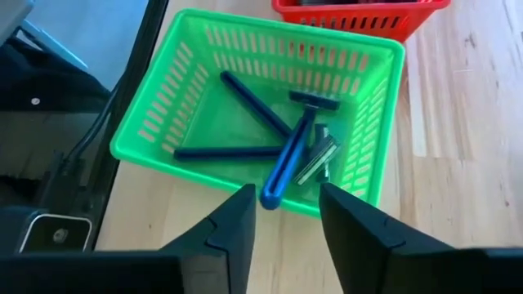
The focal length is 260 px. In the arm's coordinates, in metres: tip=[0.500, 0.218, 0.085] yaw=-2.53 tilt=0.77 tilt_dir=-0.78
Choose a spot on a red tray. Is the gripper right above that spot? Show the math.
Red tray: pixel (359, 15)
Going straight down, the gripper lands at: (296, 202)
Error right in the picture ~ 0.046 m
Error up in the picture ~ 0.121 m
Picture right, in the arm's axes = (cos(yaw), sin(yaw)) = (cos(-2.53), sin(-2.53)) = (-0.819, -0.574)
Picture up, in the arm's axes = (-sin(yaw), cos(yaw)) = (0.574, -0.819)
Move = error right * picture right + error up * picture up = 0.046 * (-0.819, -0.574) + 0.121 * (0.574, -0.819) = (0.032, -0.126) m
New position = tip + move = (0.500, 0.218) + (0.032, -0.126) = (0.532, 0.092) m
Length of the move = sqrt(0.032**2 + (-0.126)**2) = 0.130 m
Lined up (within 0.02 m)? 0.130 >= 0.02, so no
